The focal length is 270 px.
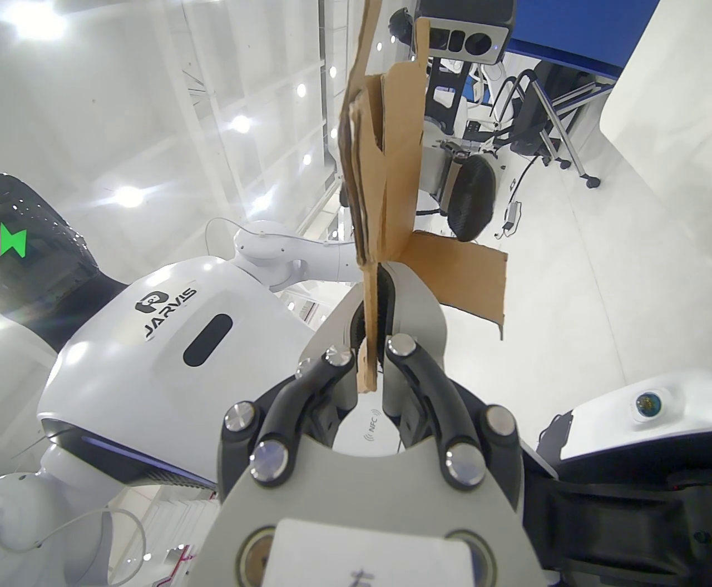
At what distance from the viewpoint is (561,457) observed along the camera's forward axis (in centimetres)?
66.2

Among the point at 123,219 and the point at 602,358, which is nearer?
the point at 602,358

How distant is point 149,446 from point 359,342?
0.965 feet

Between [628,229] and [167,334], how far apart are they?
1673 millimetres

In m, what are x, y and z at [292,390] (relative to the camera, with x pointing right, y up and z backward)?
(-0.019, -0.030, -0.076)

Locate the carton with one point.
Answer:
[384,183]

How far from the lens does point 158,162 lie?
12.200 feet

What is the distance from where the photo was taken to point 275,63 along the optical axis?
14.183 ft

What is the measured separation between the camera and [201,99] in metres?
3.821

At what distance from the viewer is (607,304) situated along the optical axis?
1151 millimetres

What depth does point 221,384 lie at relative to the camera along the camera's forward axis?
0.972 ft

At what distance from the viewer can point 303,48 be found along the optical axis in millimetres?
4612

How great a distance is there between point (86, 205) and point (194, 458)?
4665mm

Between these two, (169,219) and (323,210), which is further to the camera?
(323,210)

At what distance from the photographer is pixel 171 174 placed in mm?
3904

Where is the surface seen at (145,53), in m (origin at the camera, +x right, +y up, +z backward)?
(-2.786, 2.988, -3.097)

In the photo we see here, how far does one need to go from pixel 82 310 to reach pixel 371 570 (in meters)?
0.461

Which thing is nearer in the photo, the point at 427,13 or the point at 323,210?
the point at 427,13
